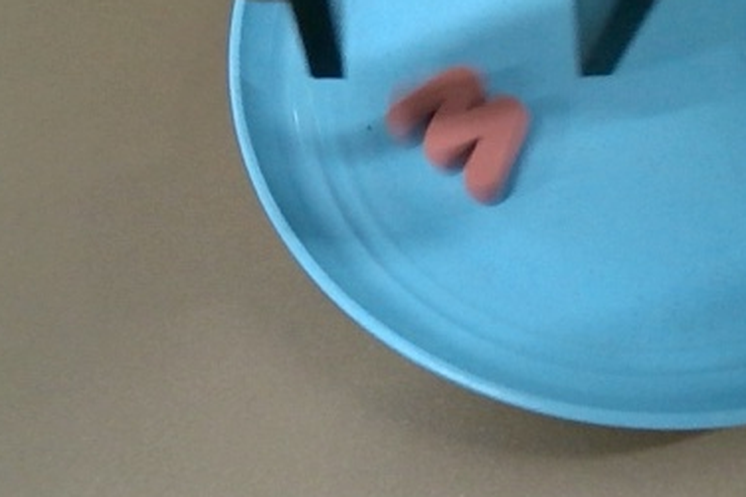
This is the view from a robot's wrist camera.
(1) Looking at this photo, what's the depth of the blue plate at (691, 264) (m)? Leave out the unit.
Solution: 0.170
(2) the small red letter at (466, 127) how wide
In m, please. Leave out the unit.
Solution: 0.022
